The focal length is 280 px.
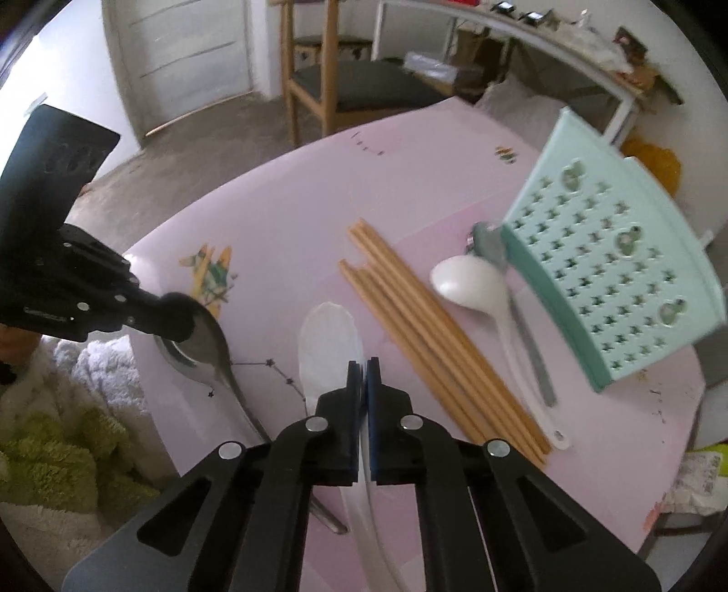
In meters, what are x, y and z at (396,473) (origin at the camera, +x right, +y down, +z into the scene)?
(0.010, 0.047, 0.066)

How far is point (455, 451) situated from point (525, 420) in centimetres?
14.8

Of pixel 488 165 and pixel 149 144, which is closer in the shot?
pixel 488 165

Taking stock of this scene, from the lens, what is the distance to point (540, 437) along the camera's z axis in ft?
0.53

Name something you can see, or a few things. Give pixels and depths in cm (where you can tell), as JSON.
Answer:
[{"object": "teal perforated basket", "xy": [604, 273]}, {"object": "metal spoon", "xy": [210, 341], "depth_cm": 15.8}, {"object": "translucent white spoon", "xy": [327, 341], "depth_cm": 16.0}, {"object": "wooden chair", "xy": [327, 85], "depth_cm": 45.1}]

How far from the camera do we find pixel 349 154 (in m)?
0.30

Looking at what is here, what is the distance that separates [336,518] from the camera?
0.448 ft

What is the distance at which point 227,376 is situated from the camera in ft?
0.53

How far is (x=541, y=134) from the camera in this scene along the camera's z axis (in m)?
1.00

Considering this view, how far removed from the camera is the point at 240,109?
4.335 ft

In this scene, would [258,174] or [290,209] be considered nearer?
[290,209]

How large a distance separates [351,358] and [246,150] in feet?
4.26

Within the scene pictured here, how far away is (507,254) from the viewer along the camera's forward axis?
24.3 cm

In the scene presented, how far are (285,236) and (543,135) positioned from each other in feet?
4.84

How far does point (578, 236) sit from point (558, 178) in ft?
0.16

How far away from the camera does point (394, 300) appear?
20.8 centimetres

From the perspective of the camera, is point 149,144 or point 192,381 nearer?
point 192,381

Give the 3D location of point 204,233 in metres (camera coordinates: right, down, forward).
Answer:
(-0.146, -0.063, 0.228)
